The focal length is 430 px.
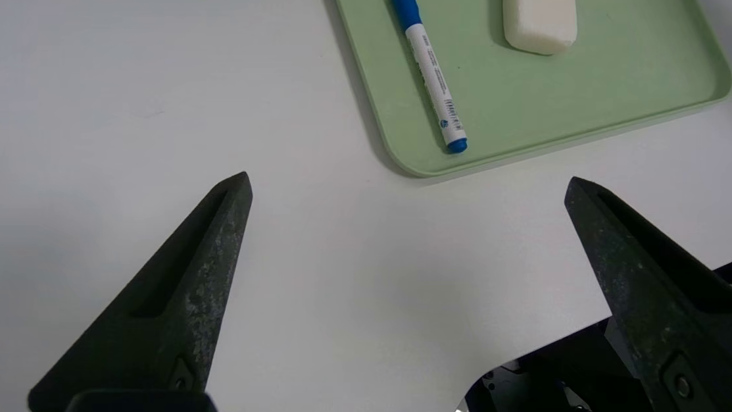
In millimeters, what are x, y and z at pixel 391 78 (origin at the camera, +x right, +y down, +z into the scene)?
(20, -100, 332)

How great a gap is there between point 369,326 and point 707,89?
1.354ft

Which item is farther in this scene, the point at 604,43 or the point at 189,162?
the point at 604,43

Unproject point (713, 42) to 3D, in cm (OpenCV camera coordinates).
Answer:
(35.9, -16.8, 42.3)

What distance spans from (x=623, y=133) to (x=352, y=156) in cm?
25.2

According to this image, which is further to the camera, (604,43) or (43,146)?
(604,43)

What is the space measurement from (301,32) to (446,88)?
0.12 meters

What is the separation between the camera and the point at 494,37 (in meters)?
0.36

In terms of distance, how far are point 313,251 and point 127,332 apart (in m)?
0.22

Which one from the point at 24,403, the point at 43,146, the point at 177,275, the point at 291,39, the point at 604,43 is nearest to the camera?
the point at 177,275

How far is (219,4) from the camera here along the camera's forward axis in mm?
315

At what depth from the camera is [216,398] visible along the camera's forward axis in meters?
0.26

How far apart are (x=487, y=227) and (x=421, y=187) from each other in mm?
59

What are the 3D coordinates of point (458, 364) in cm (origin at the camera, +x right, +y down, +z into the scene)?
(6.4, 11.0, 29.4)

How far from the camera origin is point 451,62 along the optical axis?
349 millimetres

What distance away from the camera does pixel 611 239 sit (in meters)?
0.10

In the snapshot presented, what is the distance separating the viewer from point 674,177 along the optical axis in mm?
377

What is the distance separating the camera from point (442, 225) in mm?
315

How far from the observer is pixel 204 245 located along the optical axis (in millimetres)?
91

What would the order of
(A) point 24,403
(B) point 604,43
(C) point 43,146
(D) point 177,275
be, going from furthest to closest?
(B) point 604,43
(C) point 43,146
(A) point 24,403
(D) point 177,275

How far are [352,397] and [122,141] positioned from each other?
0.733ft

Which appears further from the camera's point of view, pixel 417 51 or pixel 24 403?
pixel 417 51

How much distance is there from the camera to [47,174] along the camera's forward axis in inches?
10.37
